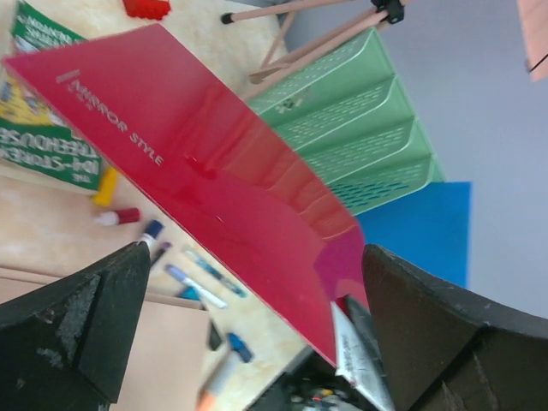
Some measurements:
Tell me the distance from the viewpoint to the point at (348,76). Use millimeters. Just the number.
600

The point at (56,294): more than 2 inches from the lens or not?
Yes.

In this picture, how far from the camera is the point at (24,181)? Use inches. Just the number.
15.9

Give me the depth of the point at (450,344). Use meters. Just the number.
0.084

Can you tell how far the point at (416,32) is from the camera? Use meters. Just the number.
0.772

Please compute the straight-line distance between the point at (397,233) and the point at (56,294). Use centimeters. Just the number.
61.5

